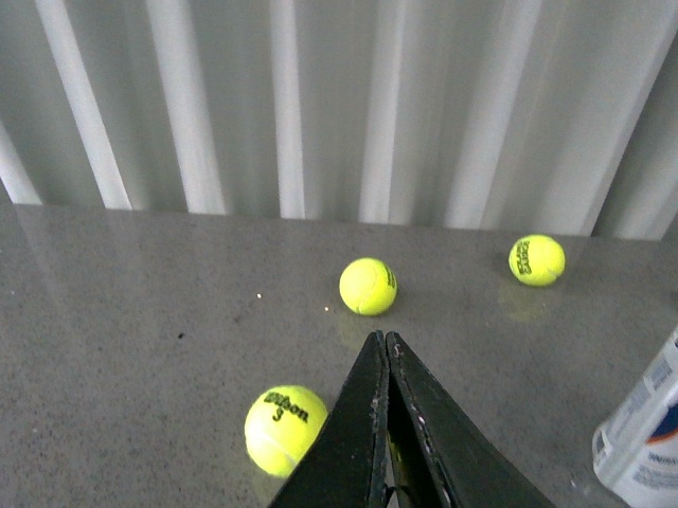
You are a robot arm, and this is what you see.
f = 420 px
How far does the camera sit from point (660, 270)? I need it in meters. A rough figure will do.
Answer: 0.64
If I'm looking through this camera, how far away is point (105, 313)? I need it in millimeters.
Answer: 488
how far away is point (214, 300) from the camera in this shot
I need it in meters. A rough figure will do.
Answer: 0.52
